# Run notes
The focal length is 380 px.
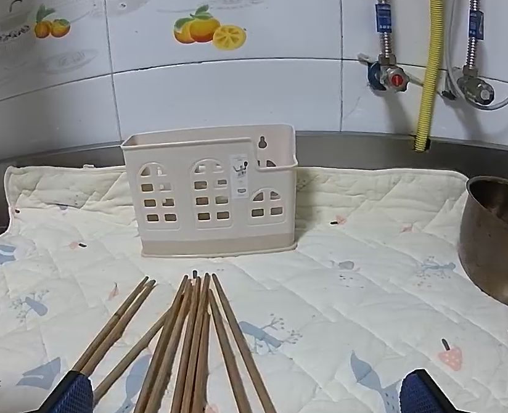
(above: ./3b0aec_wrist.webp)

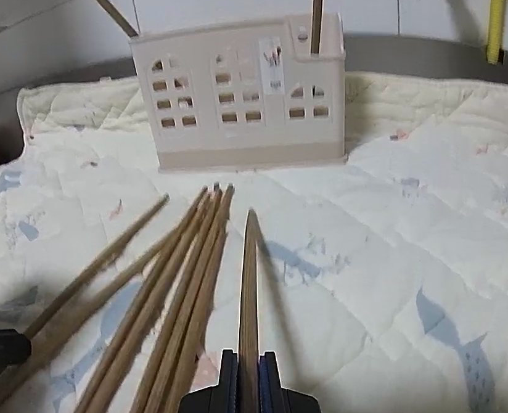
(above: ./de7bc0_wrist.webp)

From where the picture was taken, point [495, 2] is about 34.7cm away.
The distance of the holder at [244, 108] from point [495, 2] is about 34.6cm.
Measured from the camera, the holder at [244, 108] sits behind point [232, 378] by 23.9cm.
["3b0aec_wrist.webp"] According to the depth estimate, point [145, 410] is 24.6cm from the camera.
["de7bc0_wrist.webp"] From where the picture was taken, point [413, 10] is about 39.3cm away.
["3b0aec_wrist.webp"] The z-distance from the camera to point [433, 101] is 51.2cm.
